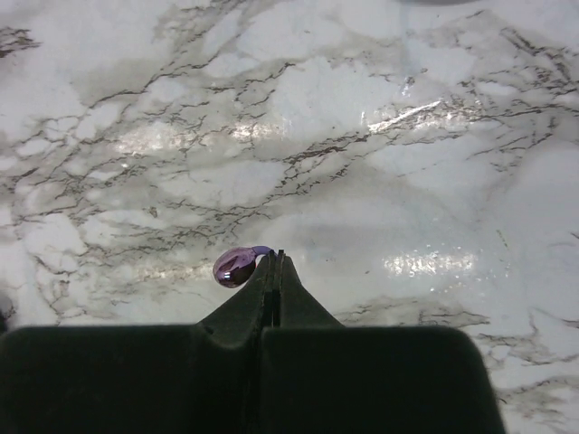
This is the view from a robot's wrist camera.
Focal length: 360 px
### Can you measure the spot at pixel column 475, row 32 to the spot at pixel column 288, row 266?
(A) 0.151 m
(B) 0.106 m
(A) 0.151 m

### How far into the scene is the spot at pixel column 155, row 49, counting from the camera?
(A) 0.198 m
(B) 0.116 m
(A) 0.198 m

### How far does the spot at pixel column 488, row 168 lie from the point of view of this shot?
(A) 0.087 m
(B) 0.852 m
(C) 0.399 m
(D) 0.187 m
(D) 0.187 m

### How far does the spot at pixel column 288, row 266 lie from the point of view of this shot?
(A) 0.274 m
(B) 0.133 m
(B) 0.133 m

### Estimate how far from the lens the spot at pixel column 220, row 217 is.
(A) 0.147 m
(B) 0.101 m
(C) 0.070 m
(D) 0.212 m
(D) 0.212 m

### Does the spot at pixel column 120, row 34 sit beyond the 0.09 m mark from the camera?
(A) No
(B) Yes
(B) Yes

